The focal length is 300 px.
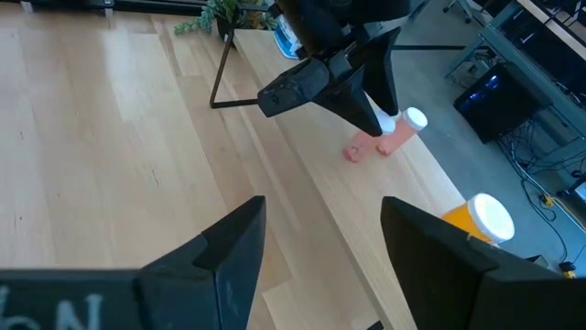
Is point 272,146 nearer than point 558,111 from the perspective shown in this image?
Yes

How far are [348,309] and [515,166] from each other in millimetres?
2954

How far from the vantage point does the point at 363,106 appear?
0.256 metres

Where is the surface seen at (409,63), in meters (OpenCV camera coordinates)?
(1.176, -0.968, 2.920)

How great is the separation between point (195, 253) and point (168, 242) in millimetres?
320

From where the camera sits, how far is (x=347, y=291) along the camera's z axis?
0.402m

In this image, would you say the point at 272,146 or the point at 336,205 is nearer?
the point at 336,205

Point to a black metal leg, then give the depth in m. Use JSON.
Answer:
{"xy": [222, 66], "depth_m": 0.422}

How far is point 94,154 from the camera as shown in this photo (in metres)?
0.373

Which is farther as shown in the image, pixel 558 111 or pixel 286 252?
pixel 558 111

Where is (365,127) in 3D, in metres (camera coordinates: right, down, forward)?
(0.069, -0.031, 0.274)

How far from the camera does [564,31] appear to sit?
2.314 metres

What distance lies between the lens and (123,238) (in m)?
0.333

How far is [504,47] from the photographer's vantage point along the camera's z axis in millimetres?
2597

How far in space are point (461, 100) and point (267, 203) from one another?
2.962 metres

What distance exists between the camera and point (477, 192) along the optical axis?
2191 millimetres

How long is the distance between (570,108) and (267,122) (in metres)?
2.912

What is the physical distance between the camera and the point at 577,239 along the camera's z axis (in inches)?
93.10
